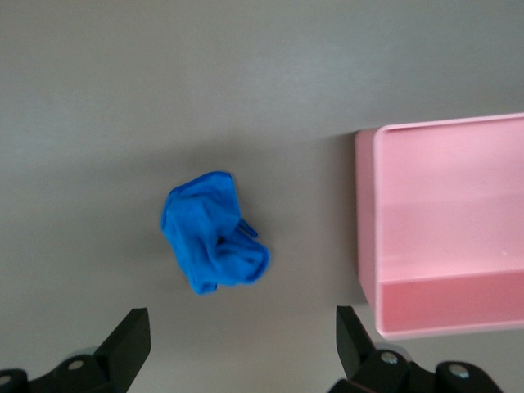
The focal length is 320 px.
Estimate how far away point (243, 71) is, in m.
0.383
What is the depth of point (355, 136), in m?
0.401
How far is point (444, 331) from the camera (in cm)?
36.5
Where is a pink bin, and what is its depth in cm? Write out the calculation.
Position in the image: (440, 183)
Endpoints: (439, 121), (444, 333)
Apparent size = sqrt((444 - 439)^2 + (333 - 121)^2) = 212 px
True size: about 25.5 cm
Depth = focal length * true size / apparent size = 320 * 25.5 / 212 = 38.5 cm
